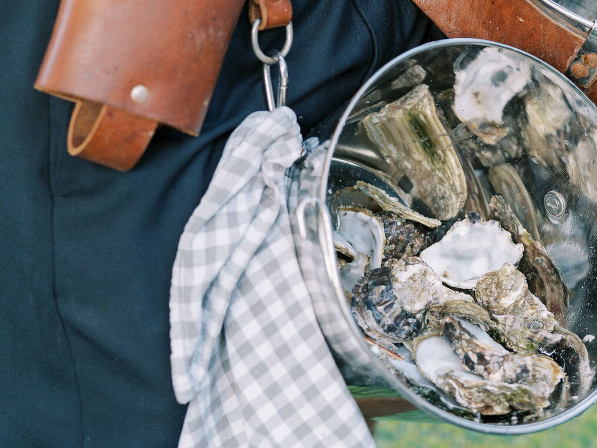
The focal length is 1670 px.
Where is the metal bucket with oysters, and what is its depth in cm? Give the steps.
Position in the image: (479, 240)
Edges: (411, 52), (546, 424)
Size in pixels = sqrt((546 - 411)^2 + (424 - 52)^2) = 396 px
Physical size: about 22.1 cm
Depth = focal length * physical size / size in pixels = 1670 * 22.1 / 396 = 93.2 cm
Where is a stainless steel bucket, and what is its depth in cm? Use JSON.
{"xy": [542, 193], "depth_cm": 96.9}
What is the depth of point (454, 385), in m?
0.879
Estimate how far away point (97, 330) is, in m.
0.869
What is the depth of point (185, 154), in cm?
87.4
